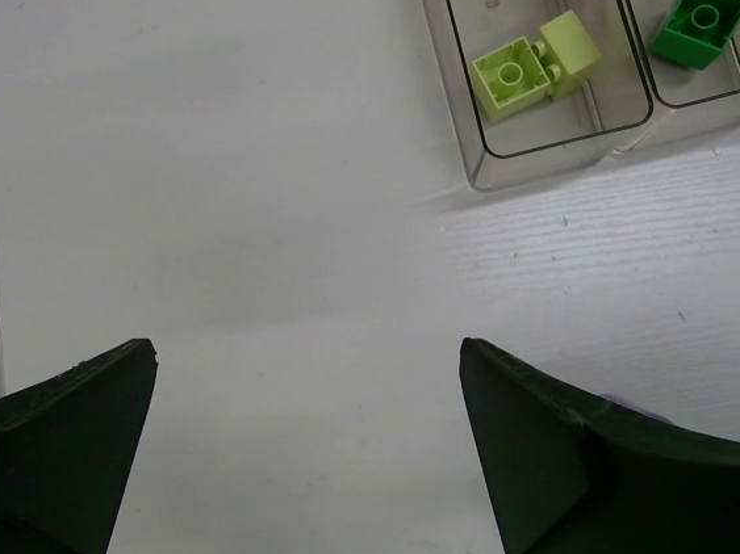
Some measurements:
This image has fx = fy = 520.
To swap the places of the green brick located at [697, 30] and the yellow-green lego located at [565, 49], which way in the image must the green brick located at [697, 30] move, left or right?

Left.

Is a small leftward camera yaw a good way to centre the green brick located at [697, 30]?

No.

If the robot shifts sideways to the camera's right, does it go toward or away from the yellow-green lego located at [565, 49]?

Toward.

